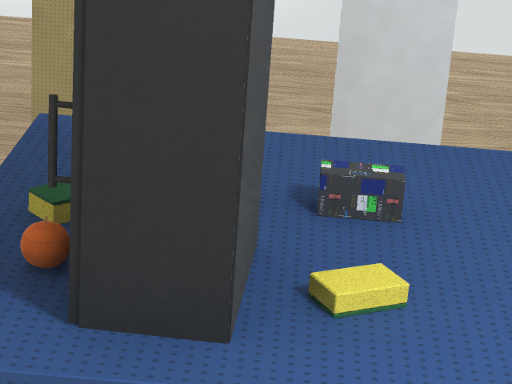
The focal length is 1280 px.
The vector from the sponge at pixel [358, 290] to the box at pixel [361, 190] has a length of 0.35 m.
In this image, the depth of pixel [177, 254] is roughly 1.54 m.
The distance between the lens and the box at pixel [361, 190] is 1.98 m.
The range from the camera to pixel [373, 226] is 1.98 m.
